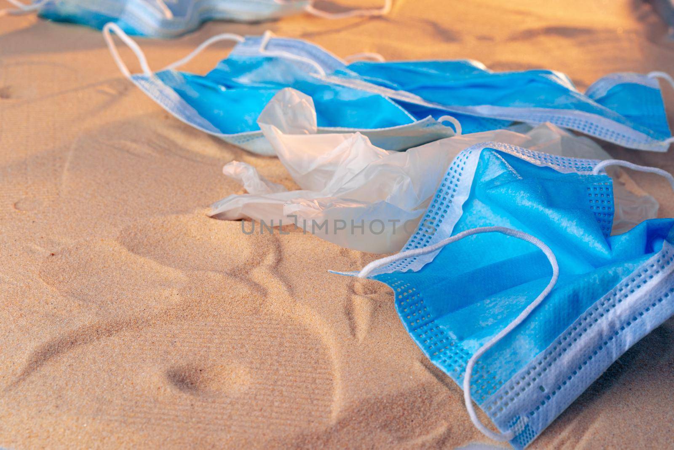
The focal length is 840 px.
Q: What is the true length of the blue surgical mask located at (262, 80), not its size in pixels? (in millimeters) Roughly is fine. Leave out the unit.
A: 189
Q: Before the grasp: does the white elastic ear loop located at (505, 330) fit within a 200mm grip aperture? Return a boolean.
A: true
Q: Is the white elastic ear loop located at (505, 330) nearer the camera than the blue surgical mask located at (262, 80), or is it the reverse?
A: white elastic ear loop
